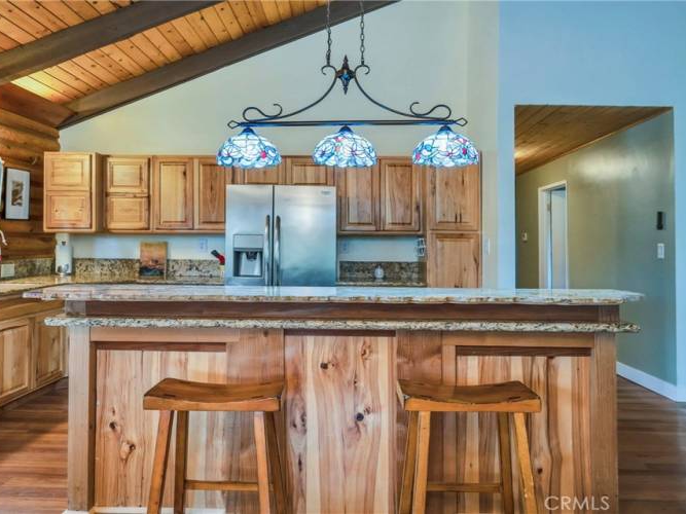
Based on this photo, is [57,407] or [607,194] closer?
[57,407]

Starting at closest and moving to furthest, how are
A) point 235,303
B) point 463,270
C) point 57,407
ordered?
1. point 235,303
2. point 57,407
3. point 463,270

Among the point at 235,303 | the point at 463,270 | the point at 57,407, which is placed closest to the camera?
the point at 235,303

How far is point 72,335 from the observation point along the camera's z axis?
180 centimetres

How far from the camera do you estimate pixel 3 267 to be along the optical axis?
3742 millimetres

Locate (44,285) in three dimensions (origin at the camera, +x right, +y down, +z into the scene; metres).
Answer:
(-2.37, 0.22, 3.42)

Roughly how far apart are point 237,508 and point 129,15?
335 cm

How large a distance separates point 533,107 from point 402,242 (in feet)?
5.50

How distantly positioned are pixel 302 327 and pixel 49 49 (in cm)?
308

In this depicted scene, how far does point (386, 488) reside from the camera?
179cm

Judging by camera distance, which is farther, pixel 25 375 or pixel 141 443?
pixel 25 375

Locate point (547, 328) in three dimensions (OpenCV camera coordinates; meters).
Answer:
(0.78, 0.27, 1.70)

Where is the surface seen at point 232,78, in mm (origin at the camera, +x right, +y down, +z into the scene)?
(-1142, -1847, 4517)

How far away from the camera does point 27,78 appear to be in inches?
146

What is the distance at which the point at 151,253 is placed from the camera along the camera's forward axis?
448 centimetres

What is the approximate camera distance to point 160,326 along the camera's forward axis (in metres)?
1.72

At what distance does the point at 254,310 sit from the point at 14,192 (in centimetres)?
343

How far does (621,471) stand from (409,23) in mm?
4231

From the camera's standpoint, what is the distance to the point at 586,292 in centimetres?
182

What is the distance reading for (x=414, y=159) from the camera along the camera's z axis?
2.09 m

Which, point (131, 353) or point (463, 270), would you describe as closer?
point (131, 353)

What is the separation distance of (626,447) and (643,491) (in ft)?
1.64

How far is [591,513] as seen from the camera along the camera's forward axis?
5.80ft
